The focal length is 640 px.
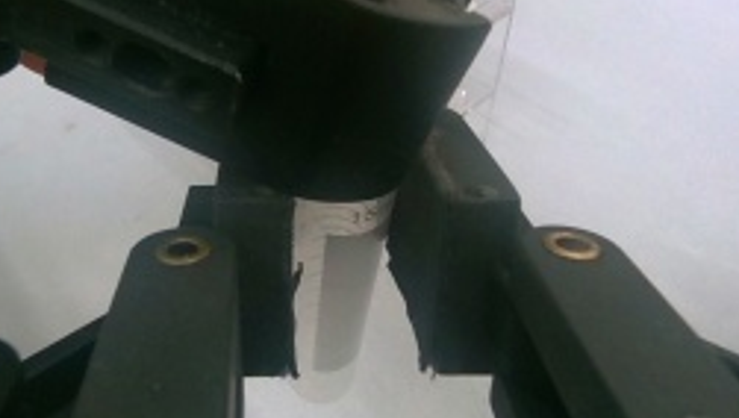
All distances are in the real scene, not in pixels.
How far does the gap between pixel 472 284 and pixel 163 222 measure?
7.19 inches

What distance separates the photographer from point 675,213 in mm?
258

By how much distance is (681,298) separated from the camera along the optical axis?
23.2cm

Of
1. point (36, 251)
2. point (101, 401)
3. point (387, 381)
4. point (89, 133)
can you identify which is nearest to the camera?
point (101, 401)

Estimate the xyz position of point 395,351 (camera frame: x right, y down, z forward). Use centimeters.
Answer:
(0.8, 4.5, 21.1)

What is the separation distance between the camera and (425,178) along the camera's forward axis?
3.45 inches

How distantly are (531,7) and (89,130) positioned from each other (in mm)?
242

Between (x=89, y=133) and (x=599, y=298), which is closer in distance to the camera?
(x=599, y=298)

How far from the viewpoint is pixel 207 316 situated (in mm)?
62

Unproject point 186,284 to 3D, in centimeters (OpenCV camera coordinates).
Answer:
(-1.9, 0.8, 6.6)

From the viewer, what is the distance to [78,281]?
22.1 cm

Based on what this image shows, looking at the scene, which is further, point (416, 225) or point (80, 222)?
point (80, 222)

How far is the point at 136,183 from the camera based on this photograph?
25.3cm

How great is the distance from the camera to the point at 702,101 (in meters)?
0.306

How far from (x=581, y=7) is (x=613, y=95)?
0.078 meters

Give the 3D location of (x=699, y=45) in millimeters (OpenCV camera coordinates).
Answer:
(164, -83, 336)

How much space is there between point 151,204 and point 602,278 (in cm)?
20.6

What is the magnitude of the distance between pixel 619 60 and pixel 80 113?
0.261m

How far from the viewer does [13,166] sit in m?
0.256

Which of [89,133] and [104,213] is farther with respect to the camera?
[89,133]

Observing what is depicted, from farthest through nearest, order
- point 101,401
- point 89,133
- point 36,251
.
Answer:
point 89,133
point 36,251
point 101,401

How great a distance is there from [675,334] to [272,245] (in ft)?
0.144

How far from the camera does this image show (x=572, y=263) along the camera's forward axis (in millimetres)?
76
